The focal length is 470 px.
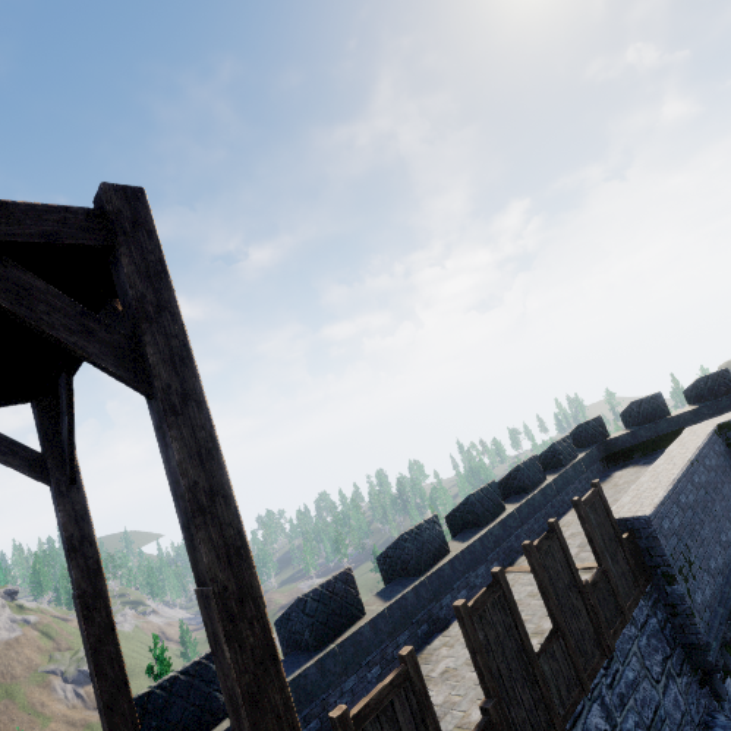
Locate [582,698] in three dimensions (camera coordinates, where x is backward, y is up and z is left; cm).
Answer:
(-690, -480, -312)

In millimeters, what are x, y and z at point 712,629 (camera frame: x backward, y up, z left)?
(-9484, -5222, -6865)

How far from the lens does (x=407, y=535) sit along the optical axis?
10.9 metres

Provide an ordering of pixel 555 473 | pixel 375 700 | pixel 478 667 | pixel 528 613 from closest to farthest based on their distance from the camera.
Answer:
pixel 375 700
pixel 478 667
pixel 528 613
pixel 555 473

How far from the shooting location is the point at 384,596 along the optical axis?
10101 millimetres

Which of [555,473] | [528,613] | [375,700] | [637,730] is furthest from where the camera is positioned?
[555,473]

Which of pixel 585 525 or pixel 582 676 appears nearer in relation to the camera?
pixel 582 676

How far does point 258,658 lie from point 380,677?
711cm

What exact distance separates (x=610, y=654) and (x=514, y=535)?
5.45 meters

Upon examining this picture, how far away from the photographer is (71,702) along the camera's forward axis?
76230 mm

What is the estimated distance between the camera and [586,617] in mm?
7660

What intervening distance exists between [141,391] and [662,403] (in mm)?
21508

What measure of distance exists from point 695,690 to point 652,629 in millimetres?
1634

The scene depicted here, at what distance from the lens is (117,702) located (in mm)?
5586

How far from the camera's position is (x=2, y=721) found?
6962 cm

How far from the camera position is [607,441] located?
19.2m

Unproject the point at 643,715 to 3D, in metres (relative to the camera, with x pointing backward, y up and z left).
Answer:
(-7.84, -5.72, -4.54)

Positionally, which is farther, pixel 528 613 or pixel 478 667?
pixel 528 613

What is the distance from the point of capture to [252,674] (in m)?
2.99

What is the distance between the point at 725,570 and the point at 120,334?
13.9 m

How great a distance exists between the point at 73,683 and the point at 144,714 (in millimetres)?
98480

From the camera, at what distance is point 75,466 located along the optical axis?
5931mm

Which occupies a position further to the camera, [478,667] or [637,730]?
[637,730]
